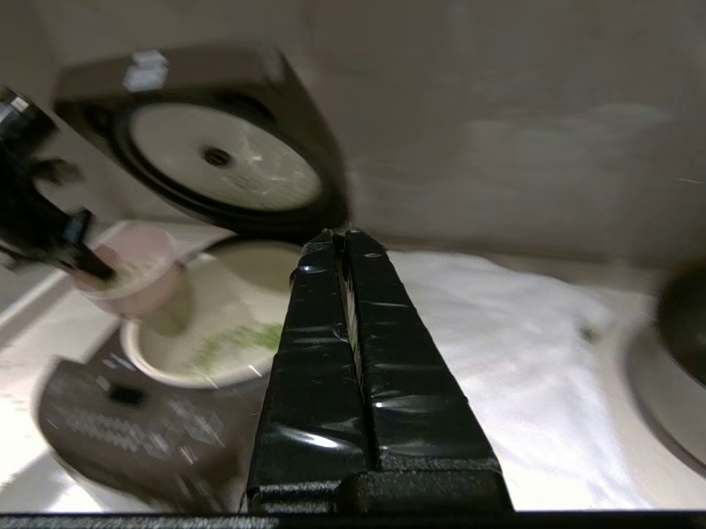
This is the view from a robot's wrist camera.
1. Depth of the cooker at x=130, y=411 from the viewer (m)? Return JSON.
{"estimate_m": 0.378}
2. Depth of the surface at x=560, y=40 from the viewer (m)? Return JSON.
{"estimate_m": 0.555}
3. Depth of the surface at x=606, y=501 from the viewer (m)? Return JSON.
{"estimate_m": 0.446}
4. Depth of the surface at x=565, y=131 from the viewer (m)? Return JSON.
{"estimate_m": 0.617}
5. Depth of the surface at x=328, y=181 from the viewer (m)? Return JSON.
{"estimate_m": 0.517}
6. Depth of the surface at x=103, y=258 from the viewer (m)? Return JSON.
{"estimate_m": 0.530}
